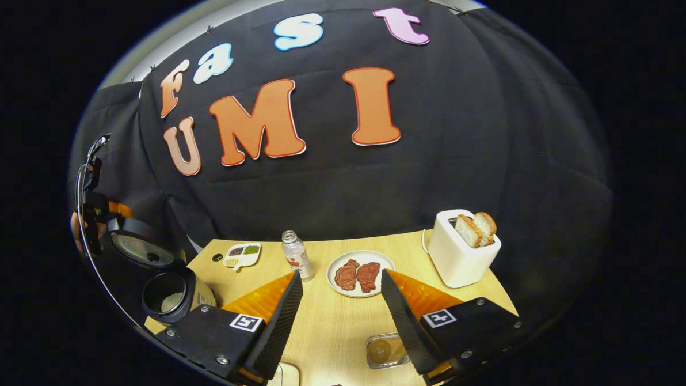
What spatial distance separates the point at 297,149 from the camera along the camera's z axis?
587 millimetres

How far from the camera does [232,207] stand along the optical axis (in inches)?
27.75

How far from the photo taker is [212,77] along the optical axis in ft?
1.47

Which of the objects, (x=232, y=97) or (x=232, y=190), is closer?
(x=232, y=97)

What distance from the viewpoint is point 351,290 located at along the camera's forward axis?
44.3 centimetres

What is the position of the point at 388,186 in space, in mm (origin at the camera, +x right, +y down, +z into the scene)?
(161, -26, 637)

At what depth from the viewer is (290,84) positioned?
1.596 ft

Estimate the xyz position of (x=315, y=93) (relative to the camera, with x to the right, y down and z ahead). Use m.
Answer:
(-0.086, -0.361, 0.505)

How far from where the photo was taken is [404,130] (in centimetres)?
55.3

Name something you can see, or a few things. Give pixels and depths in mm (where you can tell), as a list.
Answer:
- worktop (335,326): 334 mm
- holder (385,352)

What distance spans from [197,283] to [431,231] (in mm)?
799

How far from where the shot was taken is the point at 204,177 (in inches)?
25.25

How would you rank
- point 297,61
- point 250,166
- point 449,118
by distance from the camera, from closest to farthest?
point 297,61, point 449,118, point 250,166

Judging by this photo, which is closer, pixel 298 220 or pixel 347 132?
pixel 347 132

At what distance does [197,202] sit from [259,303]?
90.3 centimetres

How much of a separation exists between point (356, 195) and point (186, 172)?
2.562 feet

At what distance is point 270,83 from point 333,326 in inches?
32.41

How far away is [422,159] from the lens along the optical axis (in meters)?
0.59
